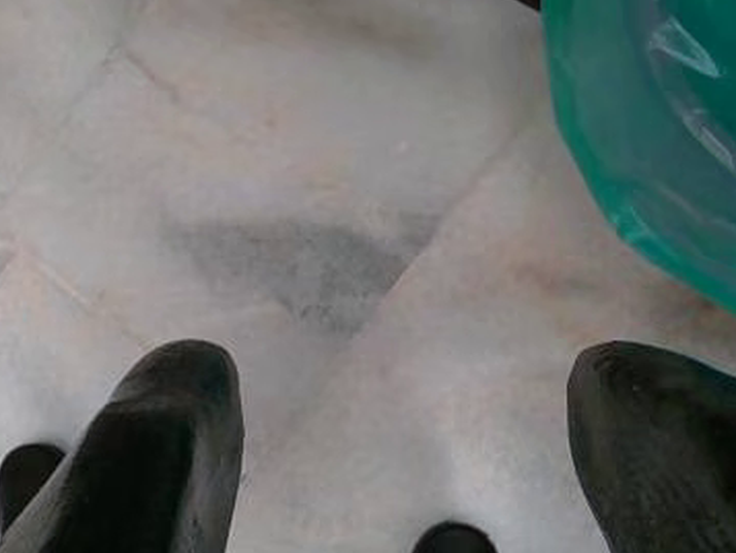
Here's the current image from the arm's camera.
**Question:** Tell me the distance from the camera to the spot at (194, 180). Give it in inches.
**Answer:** 27.2

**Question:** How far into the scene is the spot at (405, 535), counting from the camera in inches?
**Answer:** 24.8

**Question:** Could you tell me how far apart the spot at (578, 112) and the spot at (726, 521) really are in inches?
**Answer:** 16.7

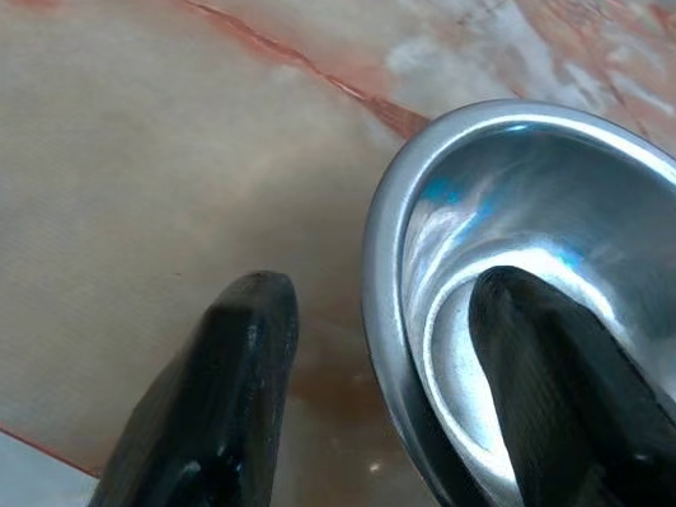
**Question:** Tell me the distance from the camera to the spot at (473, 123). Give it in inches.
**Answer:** 4.8

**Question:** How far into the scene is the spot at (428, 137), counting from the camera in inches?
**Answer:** 4.7

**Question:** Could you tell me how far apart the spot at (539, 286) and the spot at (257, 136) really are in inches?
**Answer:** 4.2

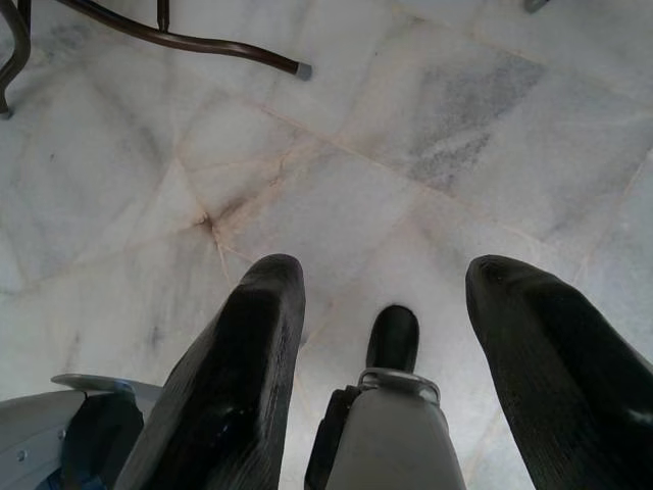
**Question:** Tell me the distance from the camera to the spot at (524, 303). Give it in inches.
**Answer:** 2.8

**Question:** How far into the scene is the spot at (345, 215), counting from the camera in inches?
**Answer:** 26.4

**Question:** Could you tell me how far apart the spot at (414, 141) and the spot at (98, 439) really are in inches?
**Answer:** 22.3

